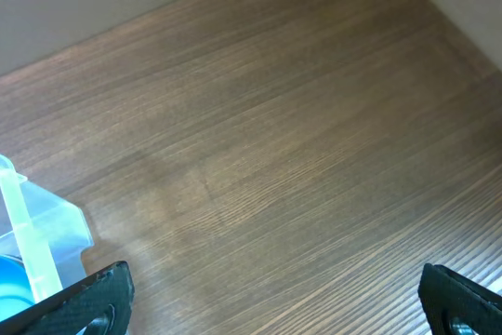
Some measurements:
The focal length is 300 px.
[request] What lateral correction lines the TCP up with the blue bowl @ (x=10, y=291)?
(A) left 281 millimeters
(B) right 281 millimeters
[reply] (A) left 281 millimeters
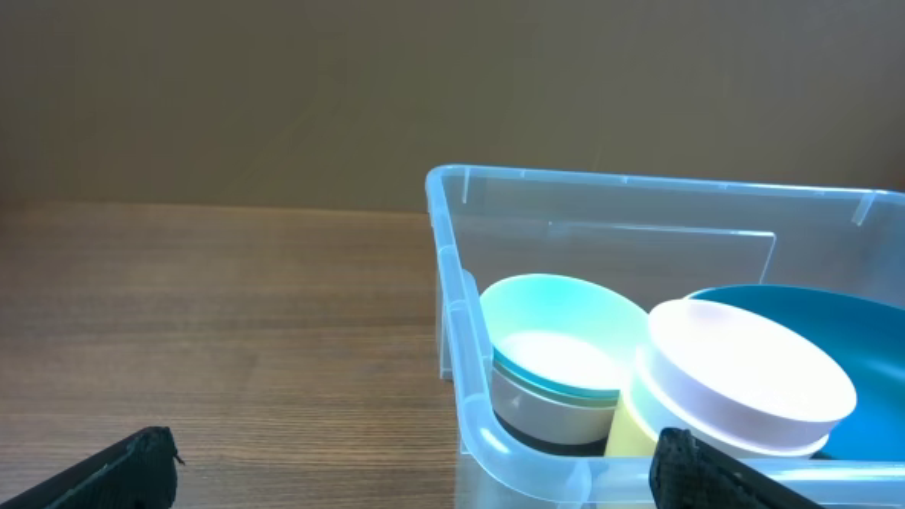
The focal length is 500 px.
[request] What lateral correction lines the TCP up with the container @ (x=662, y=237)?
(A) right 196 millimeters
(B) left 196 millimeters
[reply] (A) right 196 millimeters
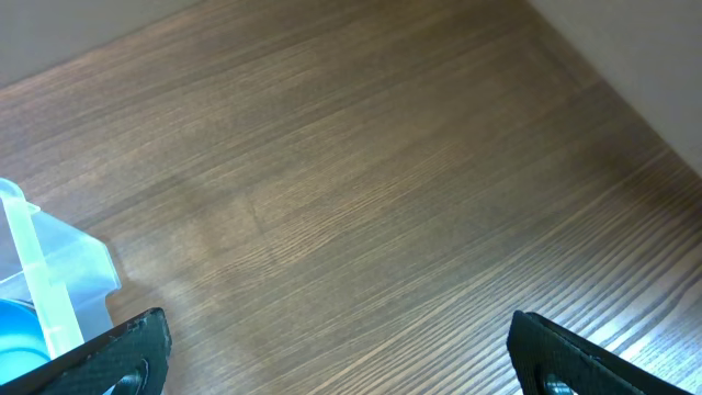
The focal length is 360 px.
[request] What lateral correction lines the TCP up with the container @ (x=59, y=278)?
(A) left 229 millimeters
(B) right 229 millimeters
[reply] (A) left 229 millimeters
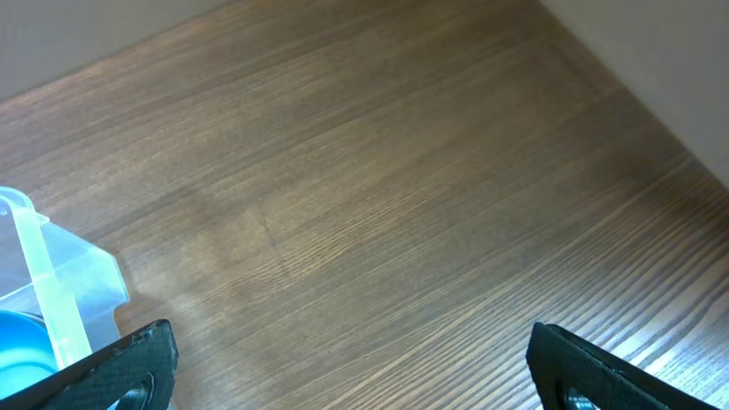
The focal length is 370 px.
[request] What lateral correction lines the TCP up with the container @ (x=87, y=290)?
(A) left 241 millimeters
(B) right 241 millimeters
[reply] (A) left 241 millimeters
